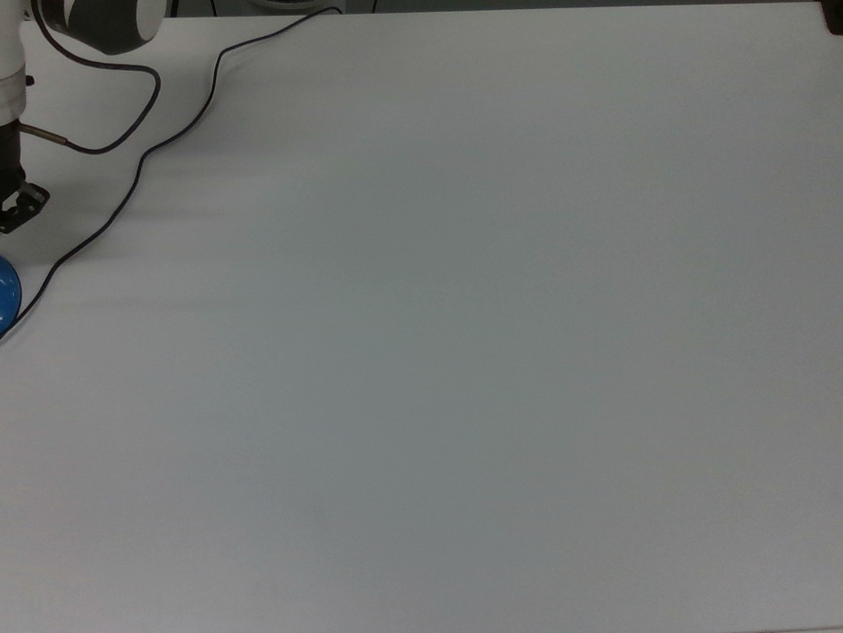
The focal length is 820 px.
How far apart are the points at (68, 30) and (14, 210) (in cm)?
20.1
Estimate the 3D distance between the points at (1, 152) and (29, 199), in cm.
6.5
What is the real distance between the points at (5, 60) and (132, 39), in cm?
10.7
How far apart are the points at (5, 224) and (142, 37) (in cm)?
23.9
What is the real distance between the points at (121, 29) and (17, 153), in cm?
16.2
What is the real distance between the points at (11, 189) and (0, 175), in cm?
1.6
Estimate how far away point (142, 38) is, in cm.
71.9
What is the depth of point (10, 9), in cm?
64.7
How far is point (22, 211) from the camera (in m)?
0.796
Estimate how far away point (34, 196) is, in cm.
79.4
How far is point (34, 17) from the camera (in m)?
0.712
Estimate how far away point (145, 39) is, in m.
0.725
